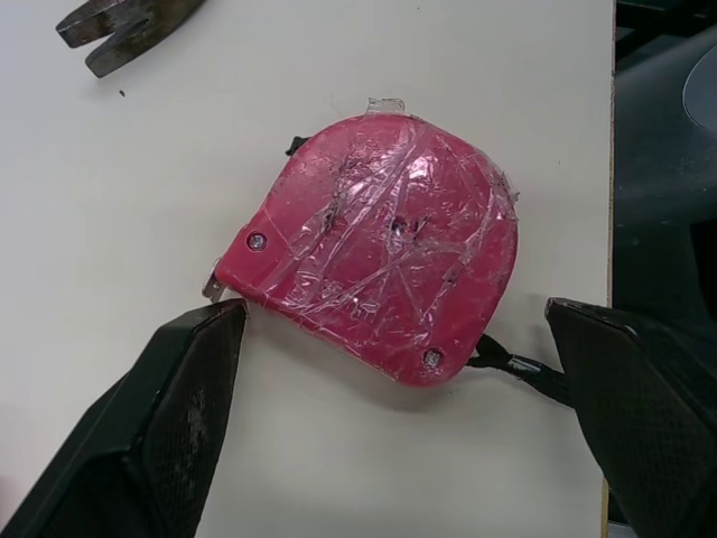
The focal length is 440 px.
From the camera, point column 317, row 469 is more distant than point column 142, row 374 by 3.3 cm.
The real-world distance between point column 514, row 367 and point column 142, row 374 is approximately 8.0 cm.
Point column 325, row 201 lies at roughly 9.4 cm from the camera.
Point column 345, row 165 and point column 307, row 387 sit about 5.1 cm from each other.
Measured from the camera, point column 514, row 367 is 10.5 cm away.
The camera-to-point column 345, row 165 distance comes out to 9.5 cm.
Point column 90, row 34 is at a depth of 10.9 cm.
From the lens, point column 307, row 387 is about 10.2 cm away.
